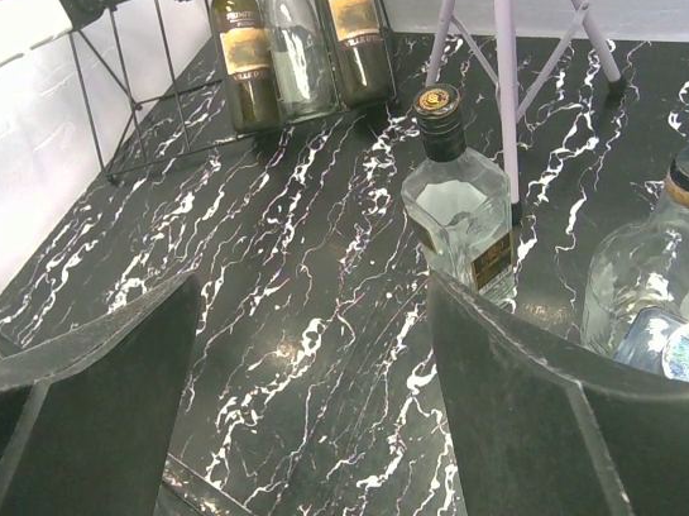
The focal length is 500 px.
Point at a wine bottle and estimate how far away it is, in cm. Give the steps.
Position in the image: (242, 36)
Endpoints: (220, 60), (269, 50)
Apparent size = √((269 - 220)² + (60 - 50)²) = 50 px
Real size ≈ 7.4 cm
Distance from the camera = focal length · real size / apparent size = 500 · 7.4 / 50 = 74.0 cm
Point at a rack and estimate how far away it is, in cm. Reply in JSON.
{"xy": [118, 167], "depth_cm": 87.4}
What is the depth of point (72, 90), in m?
0.863
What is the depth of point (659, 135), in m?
0.553
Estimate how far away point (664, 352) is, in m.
0.183
